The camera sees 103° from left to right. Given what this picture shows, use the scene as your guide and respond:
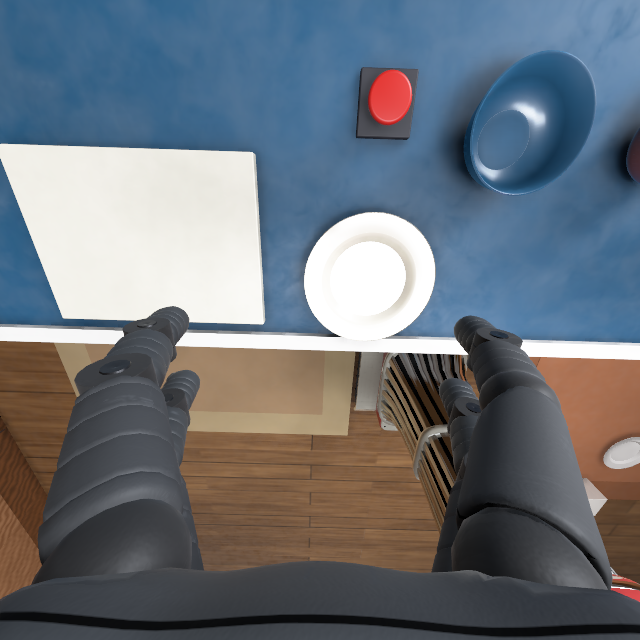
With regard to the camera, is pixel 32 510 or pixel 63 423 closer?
pixel 63 423

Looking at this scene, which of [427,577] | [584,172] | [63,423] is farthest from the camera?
[63,423]

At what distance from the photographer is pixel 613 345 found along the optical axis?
0.391 metres

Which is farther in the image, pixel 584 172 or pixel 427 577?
pixel 584 172

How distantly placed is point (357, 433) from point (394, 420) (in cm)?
59.7

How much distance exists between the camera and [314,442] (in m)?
1.536

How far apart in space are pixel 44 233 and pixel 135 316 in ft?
0.476

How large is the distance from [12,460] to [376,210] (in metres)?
2.492

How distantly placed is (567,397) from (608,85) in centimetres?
162.5

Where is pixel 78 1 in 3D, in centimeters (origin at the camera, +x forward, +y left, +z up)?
(25.7, 24.5, 32.3)

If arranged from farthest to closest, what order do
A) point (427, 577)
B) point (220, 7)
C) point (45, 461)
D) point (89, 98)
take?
point (45, 461) > point (89, 98) > point (220, 7) > point (427, 577)

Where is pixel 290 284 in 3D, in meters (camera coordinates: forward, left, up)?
(0.369, 0.043, 0.052)

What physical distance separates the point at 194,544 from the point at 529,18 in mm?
485

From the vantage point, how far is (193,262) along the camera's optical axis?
0.344 metres

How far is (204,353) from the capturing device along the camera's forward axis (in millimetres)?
1276

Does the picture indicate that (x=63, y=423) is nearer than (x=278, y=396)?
No

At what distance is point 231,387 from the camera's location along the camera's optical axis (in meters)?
1.355

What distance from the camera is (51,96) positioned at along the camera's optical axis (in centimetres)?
28.7

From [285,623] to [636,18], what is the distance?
525 mm

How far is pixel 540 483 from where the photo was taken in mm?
42

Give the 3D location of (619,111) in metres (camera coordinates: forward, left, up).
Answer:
(0.289, -0.341, 0.237)

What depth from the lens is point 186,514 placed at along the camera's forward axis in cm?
7.5

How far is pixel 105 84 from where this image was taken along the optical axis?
0.283 m
